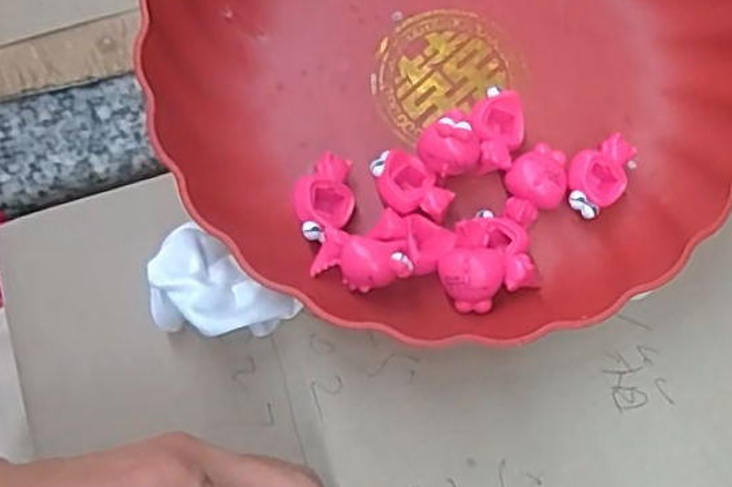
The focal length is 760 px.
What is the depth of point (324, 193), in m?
0.309
